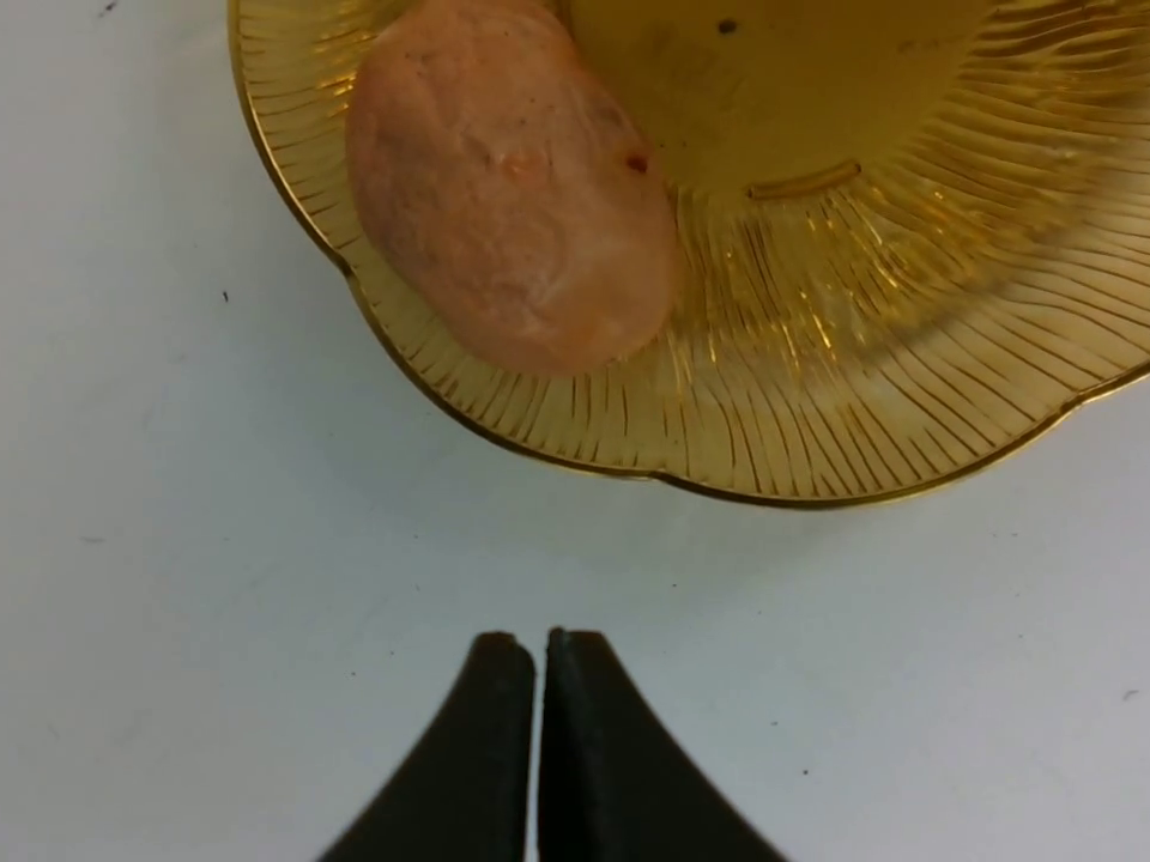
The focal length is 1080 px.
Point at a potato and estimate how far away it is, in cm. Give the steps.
Location: (508, 193)
Endpoints: (395, 270), (621, 109)
Apparent size = √((621 - 395)² + (270 - 109)²) = 277 px
Physical size ≈ 6.0 cm
Distance = focal length · physical size / apparent size = 1080 · 6.0 / 277 = 23.4 cm
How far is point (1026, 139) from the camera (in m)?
0.259
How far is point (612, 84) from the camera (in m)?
0.275
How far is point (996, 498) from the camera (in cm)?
28.3
